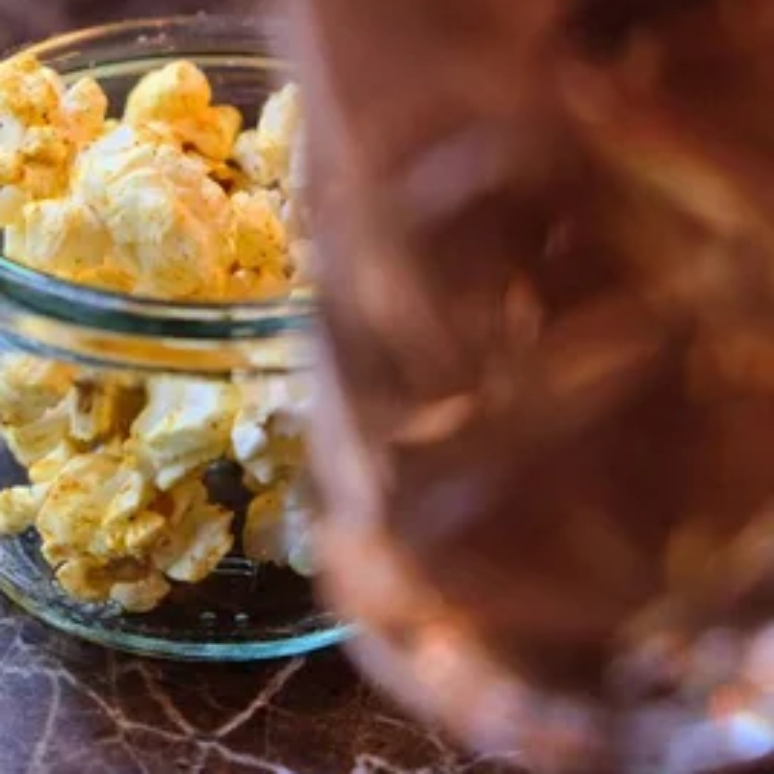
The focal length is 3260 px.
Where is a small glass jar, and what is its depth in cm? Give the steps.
Pixel: (105, 353)
Edges: (36, 47), (186, 654)
Apparent span = √((186 − 36)² + (654 − 47)²) = 625 px
True span ≈ 7.4 cm
Distance from the camera = focal length × true span ÷ apparent span = 3260 × 7.4 ÷ 625 = 38.6 cm
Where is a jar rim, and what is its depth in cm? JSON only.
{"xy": [30, 284], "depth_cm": 37.8}
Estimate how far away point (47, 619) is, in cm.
39.6
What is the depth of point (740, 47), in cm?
28.9
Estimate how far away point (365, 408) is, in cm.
31.3
